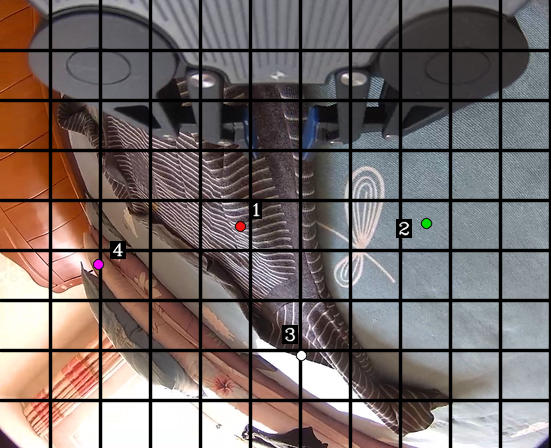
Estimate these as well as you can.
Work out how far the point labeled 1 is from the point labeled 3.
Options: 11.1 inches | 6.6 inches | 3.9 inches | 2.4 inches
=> 11.1 inches
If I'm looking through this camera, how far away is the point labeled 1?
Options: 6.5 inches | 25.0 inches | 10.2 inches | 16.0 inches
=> 10.2 inches
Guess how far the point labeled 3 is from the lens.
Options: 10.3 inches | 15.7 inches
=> 15.7 inches
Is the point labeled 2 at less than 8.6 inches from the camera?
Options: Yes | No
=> Yes
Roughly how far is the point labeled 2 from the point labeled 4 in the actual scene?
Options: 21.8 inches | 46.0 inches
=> 46.0 inches
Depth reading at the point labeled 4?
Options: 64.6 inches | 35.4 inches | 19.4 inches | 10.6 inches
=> 35.4 inches
